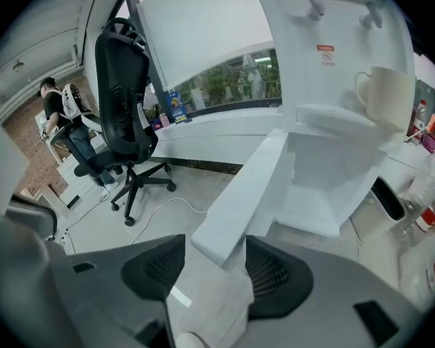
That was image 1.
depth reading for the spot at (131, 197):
0.676 metres
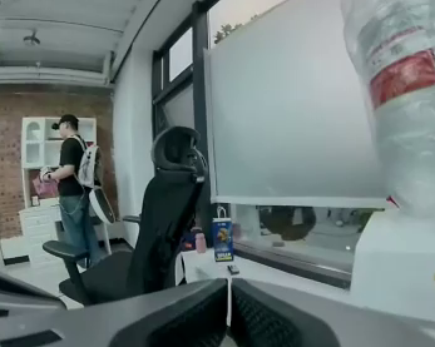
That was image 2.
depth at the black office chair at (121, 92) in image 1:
0.418 metres
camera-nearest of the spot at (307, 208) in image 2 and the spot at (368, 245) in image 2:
the spot at (368, 245) in image 2
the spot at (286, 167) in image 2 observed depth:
1.009 metres
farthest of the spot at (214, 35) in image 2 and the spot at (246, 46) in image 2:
the spot at (214, 35) in image 2
